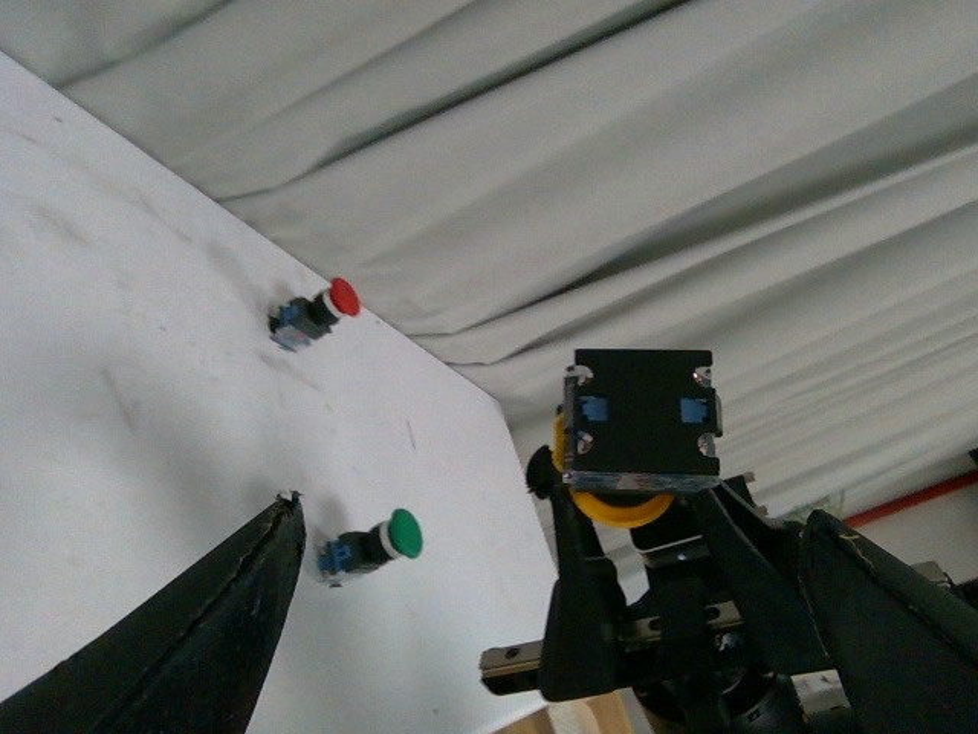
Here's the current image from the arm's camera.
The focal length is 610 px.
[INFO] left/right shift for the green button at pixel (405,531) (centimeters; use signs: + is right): -7.1
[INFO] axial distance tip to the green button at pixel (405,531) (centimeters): 25.2
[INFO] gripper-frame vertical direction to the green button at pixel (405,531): down
